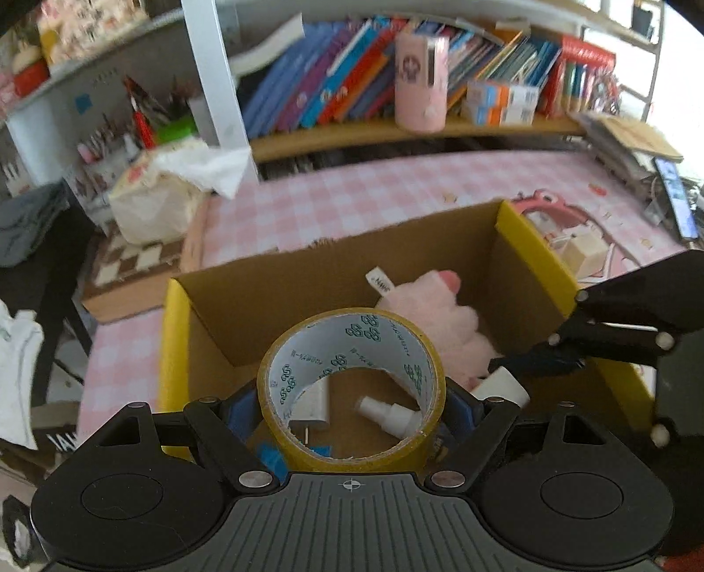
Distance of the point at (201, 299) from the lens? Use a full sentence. From the lens, the point at (201, 299) is about 20.4cm away.
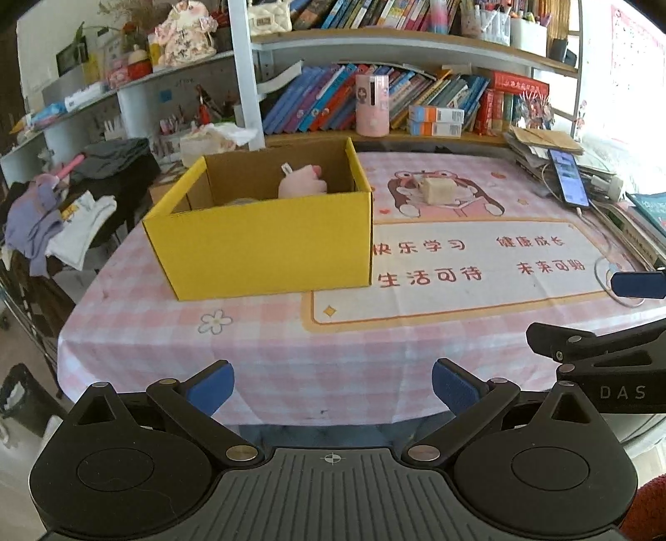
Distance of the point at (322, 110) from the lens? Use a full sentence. From the lens, the point at (322, 110) is about 73.7cm away.
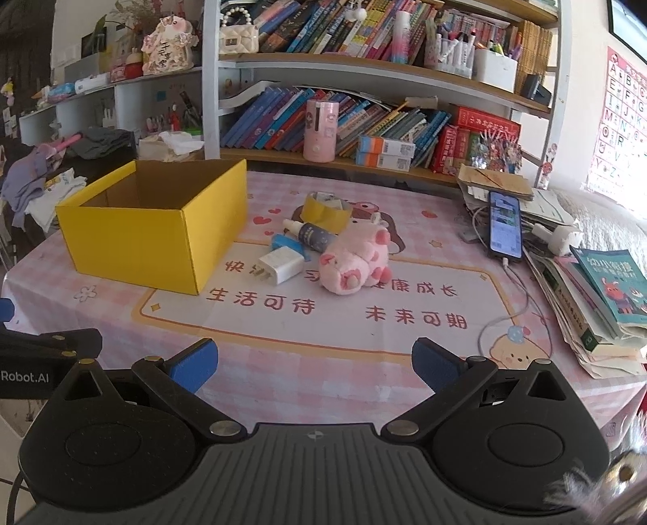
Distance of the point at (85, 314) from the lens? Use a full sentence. From the lens, the point at (85, 314) is about 31.3cm away.
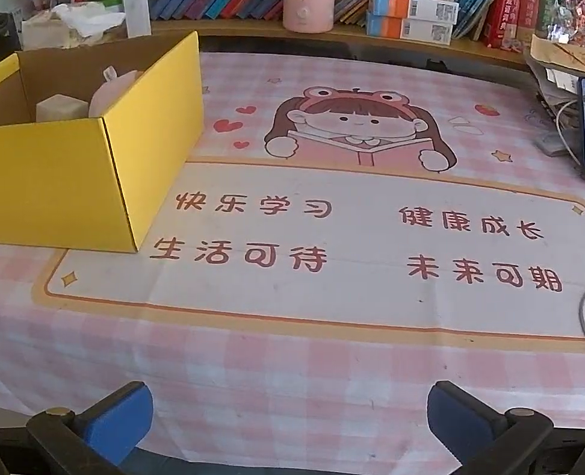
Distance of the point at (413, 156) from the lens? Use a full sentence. From the lens, the point at (413, 156) is about 46.2cm away.
